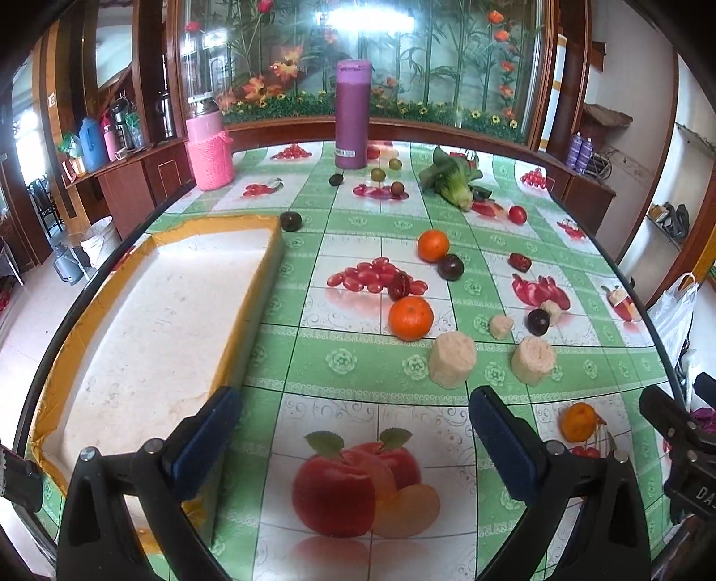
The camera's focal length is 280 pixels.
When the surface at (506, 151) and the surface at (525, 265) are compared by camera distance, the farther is the surface at (506, 151).
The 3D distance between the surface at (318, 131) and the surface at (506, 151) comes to 89.6 cm.
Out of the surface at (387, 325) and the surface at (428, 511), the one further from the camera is the surface at (387, 325).
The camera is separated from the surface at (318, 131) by 103.9 cm.
